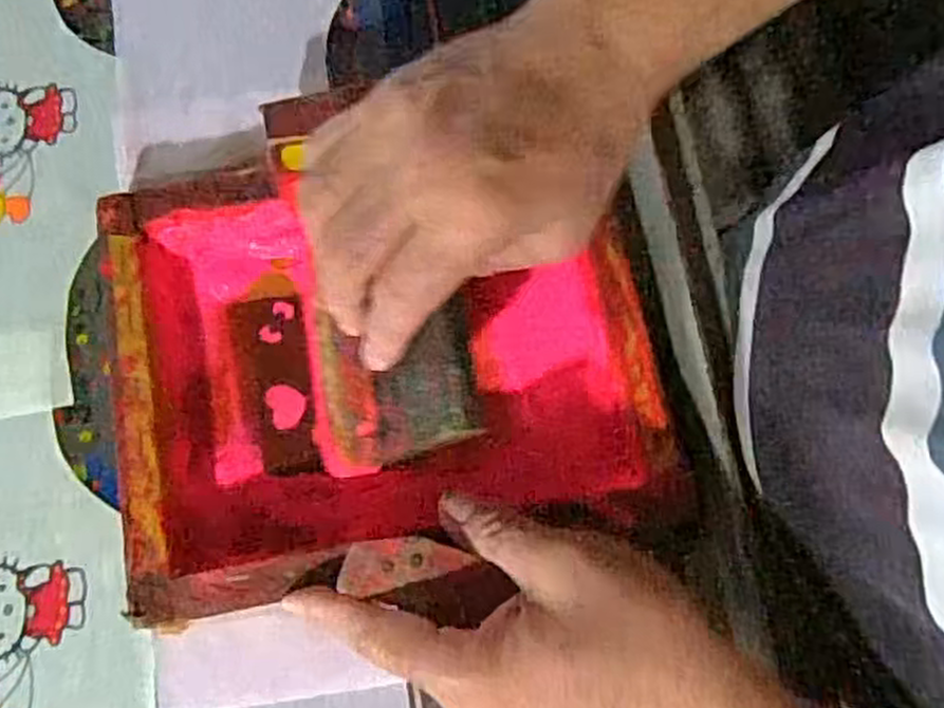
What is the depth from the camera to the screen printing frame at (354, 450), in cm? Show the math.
Edge pixels: (112, 357), (656, 357)
Real size parallel to the image plane ≈ 25.6 cm
Size in pixels = 656 - 112 = 544 px
Focal length ≈ 820 px
Depth = focal length × real size / size in pixels = 820 × 25.6 / 544 = 38.6 cm
